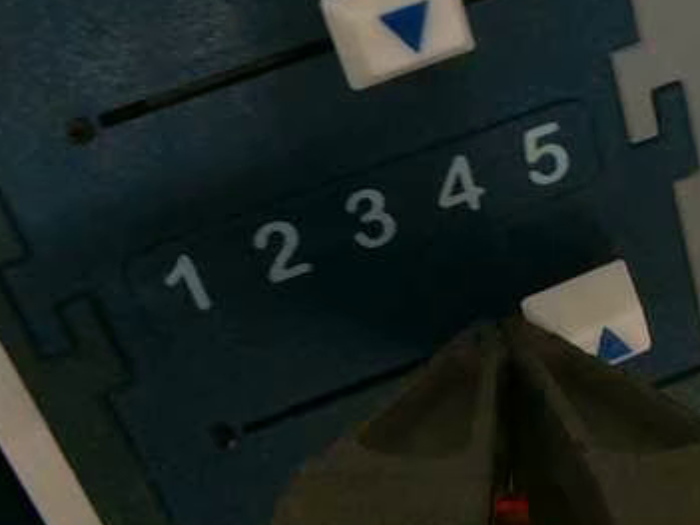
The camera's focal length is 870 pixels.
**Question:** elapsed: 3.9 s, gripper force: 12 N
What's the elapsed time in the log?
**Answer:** 3.9 s

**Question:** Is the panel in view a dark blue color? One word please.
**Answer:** Yes

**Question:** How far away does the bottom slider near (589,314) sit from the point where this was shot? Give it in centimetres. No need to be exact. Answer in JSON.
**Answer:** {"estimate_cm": 14}

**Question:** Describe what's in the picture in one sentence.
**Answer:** A dark gripper reaches over a dark blue panel printed with 1 to 5, near a white slider knob with a blue triangle, with another such knob in a slot above the numbers.

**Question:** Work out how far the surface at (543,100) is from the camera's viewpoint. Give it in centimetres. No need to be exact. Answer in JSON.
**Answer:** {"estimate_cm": 13}

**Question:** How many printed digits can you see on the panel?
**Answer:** There are five printed digits.

